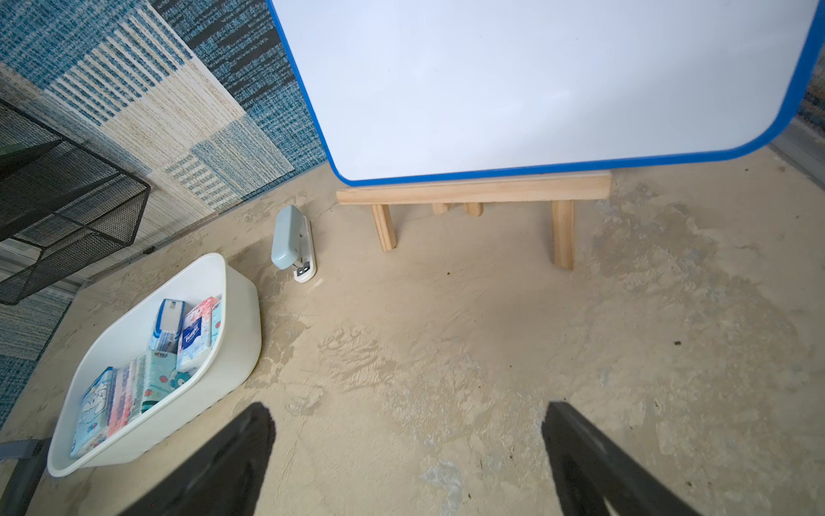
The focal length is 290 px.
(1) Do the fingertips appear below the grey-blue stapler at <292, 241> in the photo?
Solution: yes
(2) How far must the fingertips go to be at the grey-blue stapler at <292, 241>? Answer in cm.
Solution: 30.1 centimeters
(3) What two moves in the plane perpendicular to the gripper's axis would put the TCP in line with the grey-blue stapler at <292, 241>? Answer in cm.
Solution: 14.2 centimeters to the left, 5.6 centimeters down
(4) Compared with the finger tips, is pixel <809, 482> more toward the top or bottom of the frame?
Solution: bottom
